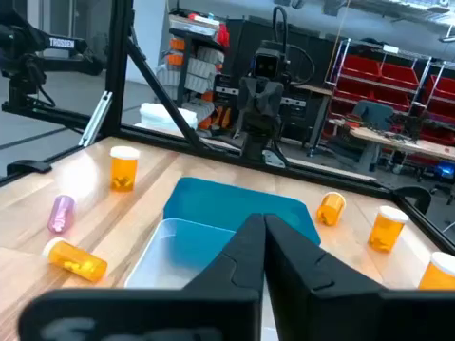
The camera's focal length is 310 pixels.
### What side-to-side motion aligns the claw with the white round cap at <445, 261>? Answer in meters.
0.253 m to the right

### What is the vertical displacement of the white round cap at <445, 261> from the gripper axis in the tool frame? Answer in meters.
0.178 m down

### How far does the camera sit from the white round cap at <445, 261>? Answer in meters.
0.374 m

